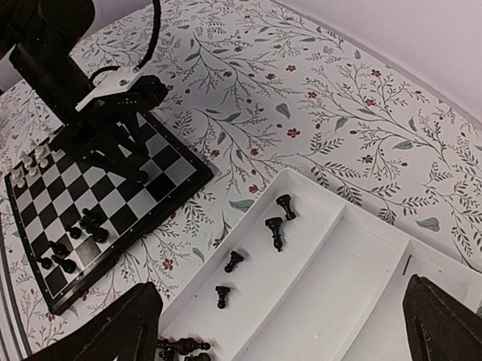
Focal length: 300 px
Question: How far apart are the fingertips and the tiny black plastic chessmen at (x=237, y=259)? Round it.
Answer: About 9 inches from the tiny black plastic chessmen at (x=237, y=259).

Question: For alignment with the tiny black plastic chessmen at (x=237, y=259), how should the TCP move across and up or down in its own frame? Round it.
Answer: Aligning the claw with the tiny black plastic chessmen at (x=237, y=259) in the gripper frame takes 2 inches to the left and 6 inches down.

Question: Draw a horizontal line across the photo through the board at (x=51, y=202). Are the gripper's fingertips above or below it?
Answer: In the photo, the gripper's fingertips are below the board at (x=51, y=202).

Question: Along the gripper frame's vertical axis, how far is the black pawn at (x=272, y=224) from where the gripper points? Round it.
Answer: The up/down move of the end effector in its own frame that lines it up with the black pawn at (x=272, y=224) is 5 inches down.

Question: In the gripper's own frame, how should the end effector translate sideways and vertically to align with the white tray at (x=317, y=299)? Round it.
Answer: The sideways and vertical offset from the gripper's axis to the white tray at (x=317, y=299) is 2 inches to the right and 7 inches down.

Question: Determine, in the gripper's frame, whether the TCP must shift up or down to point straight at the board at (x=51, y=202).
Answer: In the gripper frame, the vertical direction toward the board at (x=51, y=202) is down.

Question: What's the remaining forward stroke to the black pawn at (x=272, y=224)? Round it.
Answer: About 8 inches.

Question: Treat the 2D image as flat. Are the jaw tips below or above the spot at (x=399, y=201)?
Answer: The jaw tips appear below the spot at (x=399, y=201) in the 2D image.

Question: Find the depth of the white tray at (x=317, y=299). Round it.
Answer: Approximately 11 inches.

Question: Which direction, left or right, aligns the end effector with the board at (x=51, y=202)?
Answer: From what I can see, left.

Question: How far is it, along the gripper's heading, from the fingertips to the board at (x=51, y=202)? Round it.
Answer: Around 9 inches to go.

